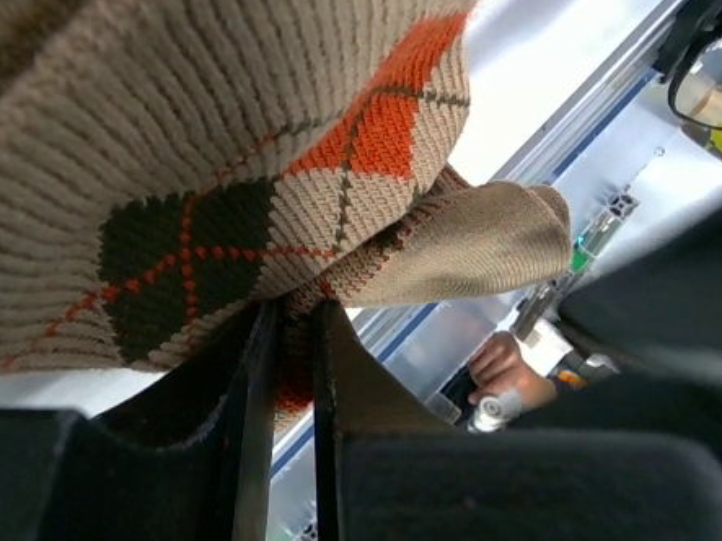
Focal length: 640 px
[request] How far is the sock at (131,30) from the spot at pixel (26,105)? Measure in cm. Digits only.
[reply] 1.2
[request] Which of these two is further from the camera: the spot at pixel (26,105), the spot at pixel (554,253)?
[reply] spot at pixel (554,253)
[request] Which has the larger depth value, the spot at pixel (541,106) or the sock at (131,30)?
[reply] spot at pixel (541,106)
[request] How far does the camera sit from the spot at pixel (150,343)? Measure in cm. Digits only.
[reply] 10.2
